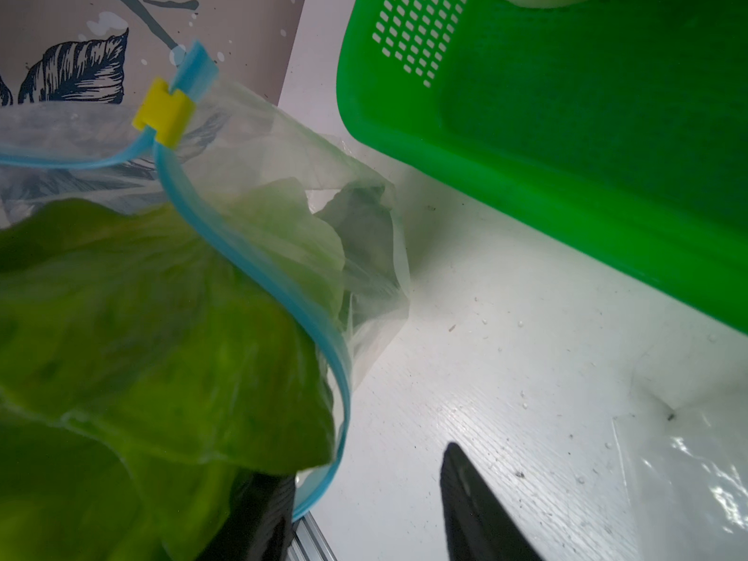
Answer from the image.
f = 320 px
(1) Check the distance from my fingertips to the green basket at <622, 118>. Use cm. A rough figure will do. Format: JSON
Solution: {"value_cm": 25}
